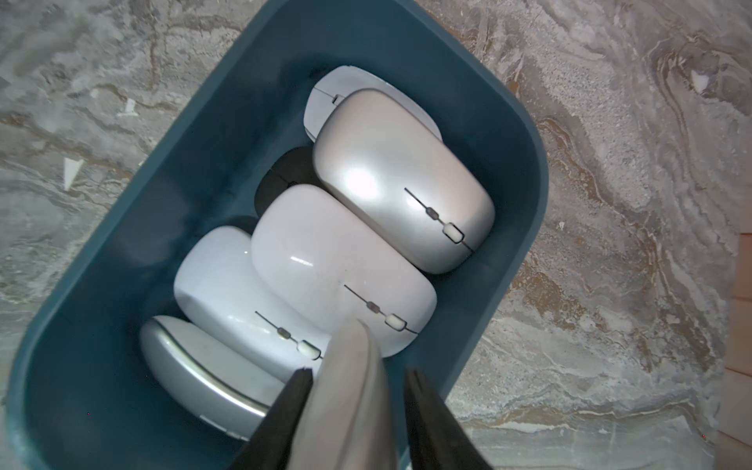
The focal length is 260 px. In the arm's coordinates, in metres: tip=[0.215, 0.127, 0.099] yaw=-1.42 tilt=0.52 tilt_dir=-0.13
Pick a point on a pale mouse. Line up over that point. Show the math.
Pale mouse: pixel (349, 407)
Spot straight below the gripper: (362, 381)
Gap right in the image ≈ -0.007 m
Gap up in the image ≈ 0.002 m
Image right, in the arm's axes = (cos(yaw), sin(yaw)) = (cos(-1.42), sin(-1.42)) = (0.150, -0.989)
Image up, in the arm's axes = (-sin(yaw), cos(yaw)) = (0.989, 0.150)
Move = gap right × image right + gap up × image up = -0.007 × (0.150, -0.989) + 0.002 × (0.989, 0.150) = (0.001, 0.007) m
Target = tip + move = (0.215, 0.127) + (0.001, 0.007) = (0.216, 0.134) m
Length of the move = √(0.001² + 0.007²) = 0.007 m
Already lined up (within 0.02 m)? 0.007 < 0.02, so yes
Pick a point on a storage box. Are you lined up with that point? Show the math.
Storage box: pixel (525, 171)
Spot straight below the gripper: (362, 381)
Gap right in the image ≈ 0.097 m
Gap up in the image ≈ 0.084 m
Image right, in the arm's axes = (cos(yaw), sin(yaw)) = (cos(-1.42), sin(-1.42)) = (0.150, -0.989)
Image up, in the arm's axes = (-sin(yaw), cos(yaw)) = (0.989, 0.150)
Move = gap right × image right + gap up × image up = 0.097 × (0.150, -0.989) + 0.084 × (0.989, 0.150) = (0.098, -0.083) m
Target = tip + move = (0.215, 0.127) + (0.098, -0.083) = (0.313, 0.044) m
Length of the move = √(0.098² + (-0.083)²) = 0.128 m
Lined up (within 0.02 m)? 0.128 ≥ 0.02, so no
